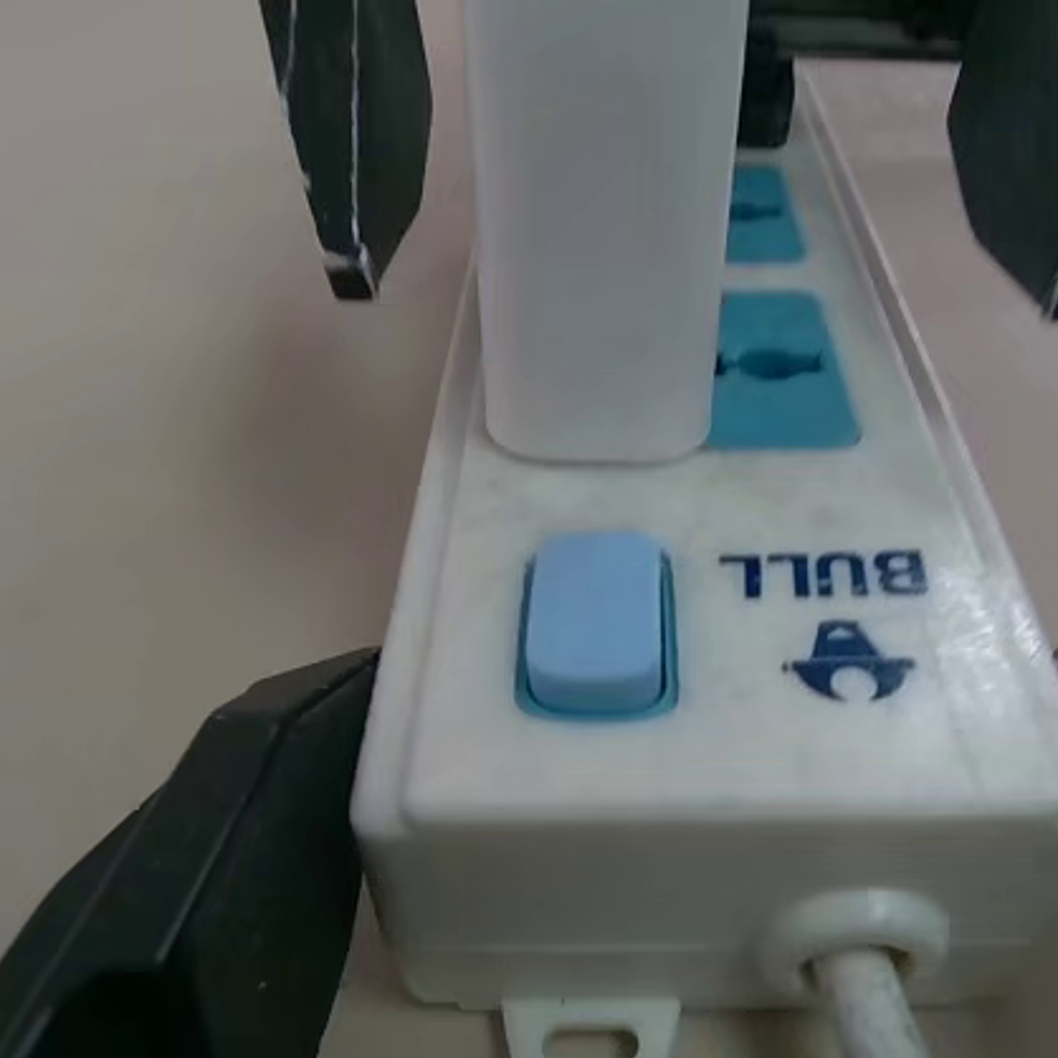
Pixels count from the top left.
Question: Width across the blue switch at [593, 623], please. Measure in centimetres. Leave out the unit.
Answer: 1.3

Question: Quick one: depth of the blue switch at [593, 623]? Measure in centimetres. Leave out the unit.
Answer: 8.5

